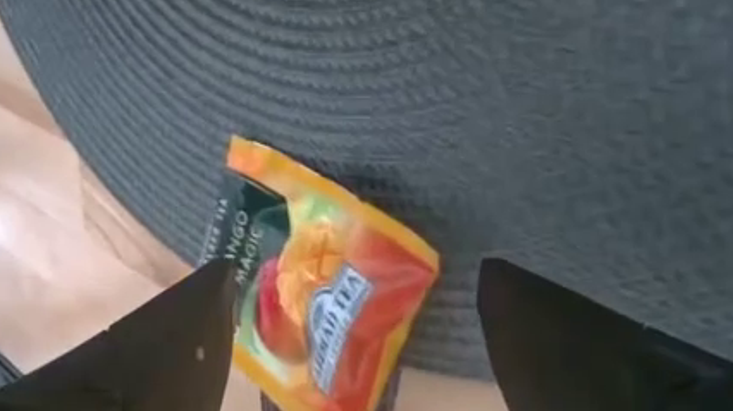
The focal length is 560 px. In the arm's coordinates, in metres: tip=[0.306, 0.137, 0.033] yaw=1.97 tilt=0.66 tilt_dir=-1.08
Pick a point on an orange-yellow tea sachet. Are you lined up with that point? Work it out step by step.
Orange-yellow tea sachet: pixel (336, 269)
Spot straight below the gripper: (449, 212)
Gap right in the image ~ -0.022 m
Gap up in the image ~ -0.016 m
Image right, in the arm's axes = (cos(yaw), sin(yaw)) = (cos(1.97), sin(1.97)) = (-0.389, 0.921)
Image up, in the arm's axes = (-sin(yaw), cos(yaw)) = (-0.921, -0.389)
Move = gap right * image right + gap up * image up = -0.022 * (-0.389, 0.921) + (-0.016) * (-0.921, -0.389) = (0.023, -0.014) m
Target = tip + move = (0.306, 0.137) + (0.023, -0.014) = (0.329, 0.123) m
Distance to move = sqrt(0.023**2 + (-0.014)**2) = 0.027 m
Lined up (within 0.02 m)? 0.027 >= 0.02, so no
